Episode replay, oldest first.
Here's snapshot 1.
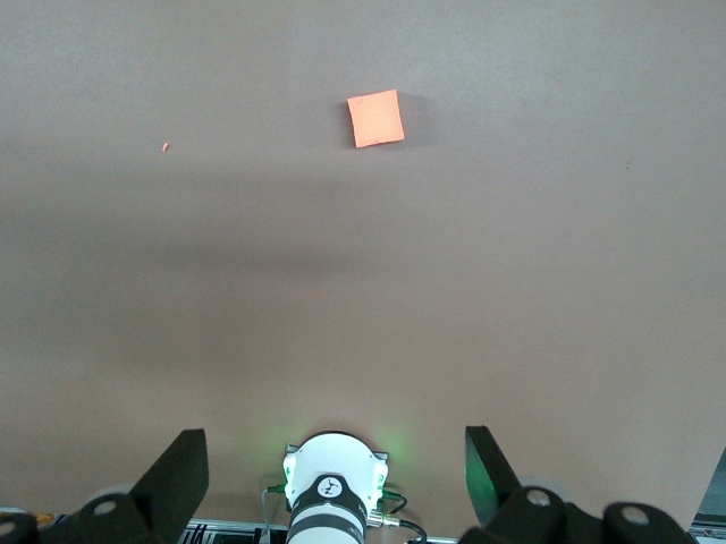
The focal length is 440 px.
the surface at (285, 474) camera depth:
77cm
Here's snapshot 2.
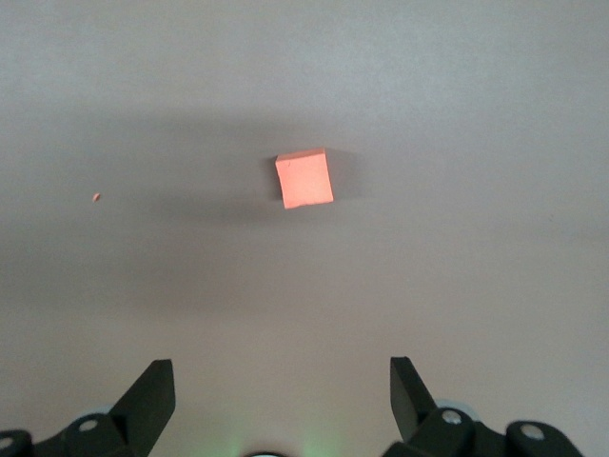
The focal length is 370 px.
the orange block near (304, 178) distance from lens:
46cm
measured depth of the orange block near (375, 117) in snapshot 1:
55cm
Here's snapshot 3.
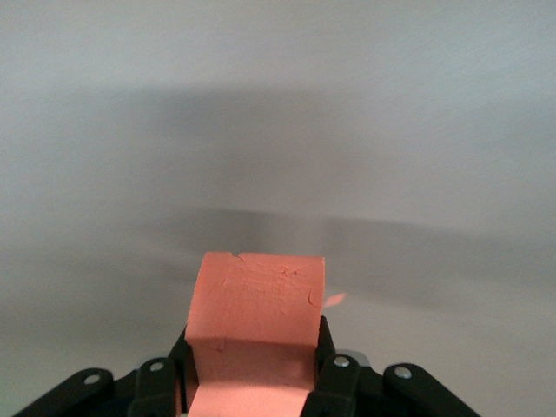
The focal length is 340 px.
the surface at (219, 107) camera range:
25cm
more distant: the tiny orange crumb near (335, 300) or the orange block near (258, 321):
the tiny orange crumb
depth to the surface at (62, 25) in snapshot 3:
25cm
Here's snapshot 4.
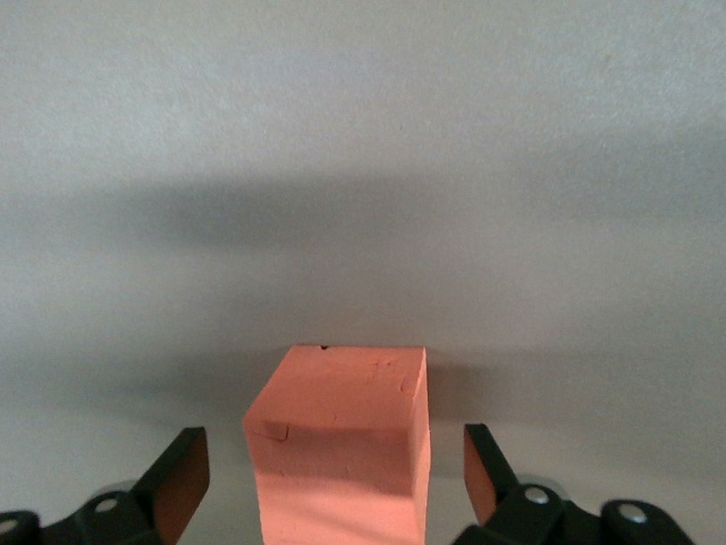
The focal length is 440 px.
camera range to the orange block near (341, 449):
14cm
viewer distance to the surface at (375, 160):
17cm
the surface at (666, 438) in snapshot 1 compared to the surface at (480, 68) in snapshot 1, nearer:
the surface at (480, 68) in snapshot 1
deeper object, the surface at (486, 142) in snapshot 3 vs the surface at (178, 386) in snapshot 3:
the surface at (486, 142) in snapshot 3
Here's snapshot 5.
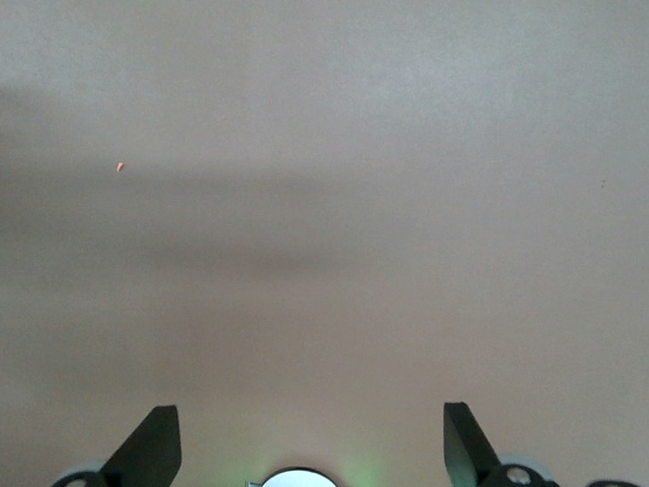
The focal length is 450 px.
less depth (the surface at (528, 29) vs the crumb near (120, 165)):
the surface at (528, 29)
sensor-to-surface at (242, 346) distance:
67cm
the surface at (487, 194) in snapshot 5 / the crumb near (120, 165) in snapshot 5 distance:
49cm
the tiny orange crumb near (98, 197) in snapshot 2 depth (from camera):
52cm
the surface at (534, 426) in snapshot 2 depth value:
10cm
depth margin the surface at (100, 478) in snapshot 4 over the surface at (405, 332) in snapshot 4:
6cm
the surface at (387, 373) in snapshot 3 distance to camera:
11cm
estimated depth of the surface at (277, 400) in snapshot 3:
15cm
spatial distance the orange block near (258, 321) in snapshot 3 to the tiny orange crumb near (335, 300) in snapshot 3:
16cm
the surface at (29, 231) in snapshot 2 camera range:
54cm
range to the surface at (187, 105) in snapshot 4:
17cm
